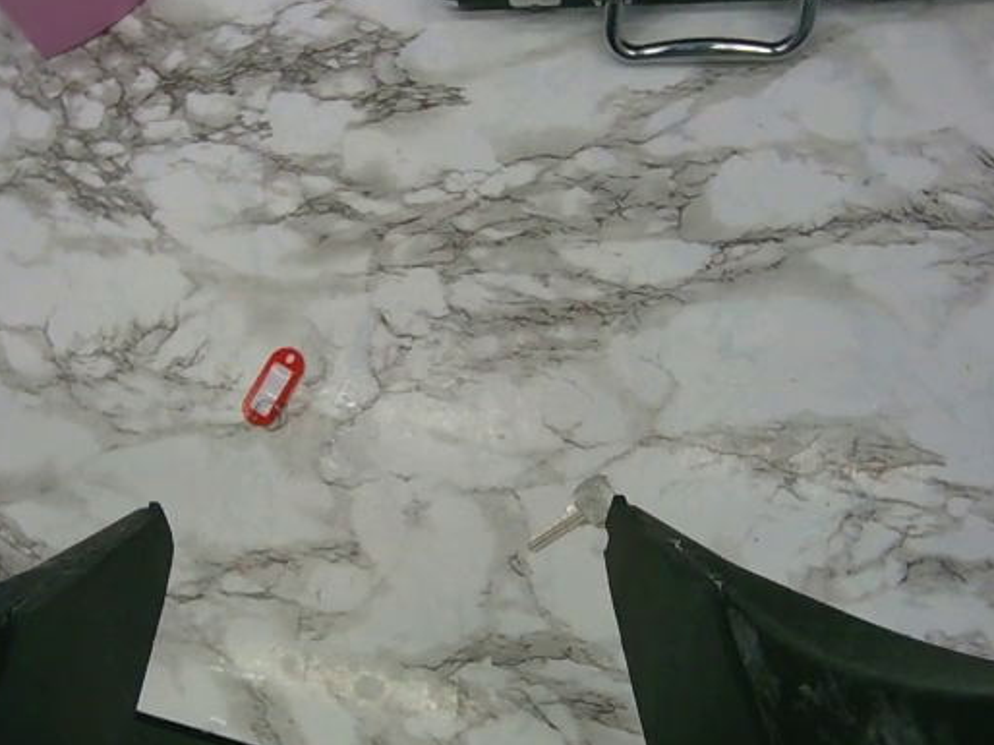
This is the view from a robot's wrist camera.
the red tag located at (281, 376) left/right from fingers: Left 7.0 cm.
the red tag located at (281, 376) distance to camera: 43.7 cm.
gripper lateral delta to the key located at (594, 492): Right 9.8 cm.
